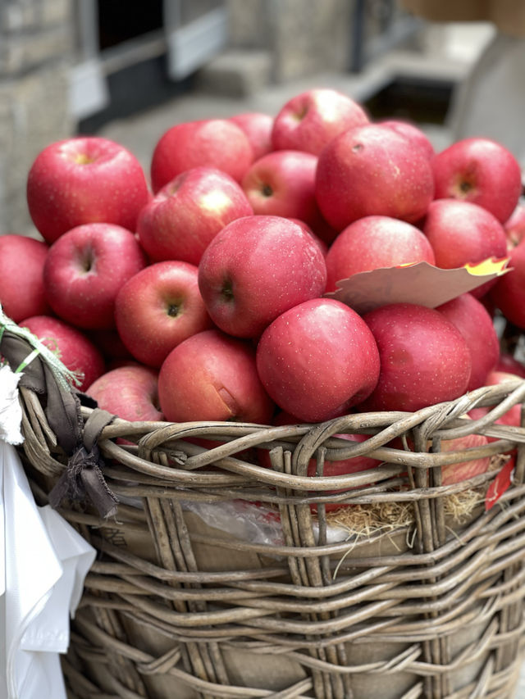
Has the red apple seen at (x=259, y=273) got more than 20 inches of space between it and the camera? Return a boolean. true
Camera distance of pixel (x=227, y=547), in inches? 27.9 inches
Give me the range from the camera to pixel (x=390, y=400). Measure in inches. 28.7 inches
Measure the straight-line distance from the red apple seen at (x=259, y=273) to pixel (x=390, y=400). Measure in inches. 4.5 inches
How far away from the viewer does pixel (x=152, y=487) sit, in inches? 27.4 inches
